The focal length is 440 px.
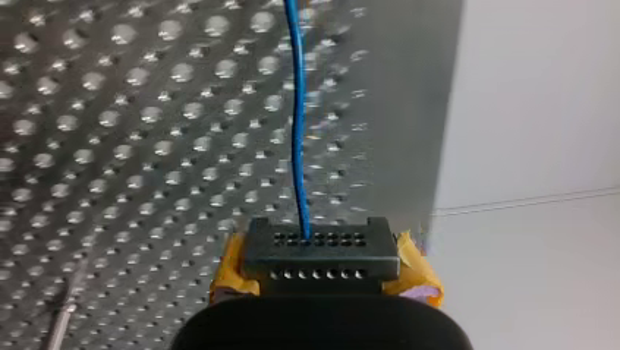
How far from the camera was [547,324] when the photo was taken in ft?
2.38

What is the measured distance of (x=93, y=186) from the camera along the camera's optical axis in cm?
24.0

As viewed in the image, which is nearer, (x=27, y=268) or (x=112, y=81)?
(x=112, y=81)

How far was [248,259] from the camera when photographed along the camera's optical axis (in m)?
0.11

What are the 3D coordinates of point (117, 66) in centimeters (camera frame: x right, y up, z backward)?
(-8.6, 4.9, -20.1)

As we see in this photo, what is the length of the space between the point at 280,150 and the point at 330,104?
0.122ft

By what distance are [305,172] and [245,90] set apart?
6.0cm

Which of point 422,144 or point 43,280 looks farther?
point 43,280

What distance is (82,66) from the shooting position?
0.20m

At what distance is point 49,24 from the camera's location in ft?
0.61

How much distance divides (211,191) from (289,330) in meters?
0.18

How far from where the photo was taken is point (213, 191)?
251 millimetres

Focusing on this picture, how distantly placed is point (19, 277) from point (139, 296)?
7.2 centimetres

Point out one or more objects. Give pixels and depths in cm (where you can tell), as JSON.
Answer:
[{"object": "black block", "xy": [321, 245], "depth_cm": 11.8}, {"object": "perforated table", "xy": [109, 145], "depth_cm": 22.5}, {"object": "blue cable", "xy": [299, 109]}]

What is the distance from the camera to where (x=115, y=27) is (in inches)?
7.50

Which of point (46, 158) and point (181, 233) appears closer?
point (46, 158)

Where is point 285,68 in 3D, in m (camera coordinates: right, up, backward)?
(-0.012, 0.051, -0.211)

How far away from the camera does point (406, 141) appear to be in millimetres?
246
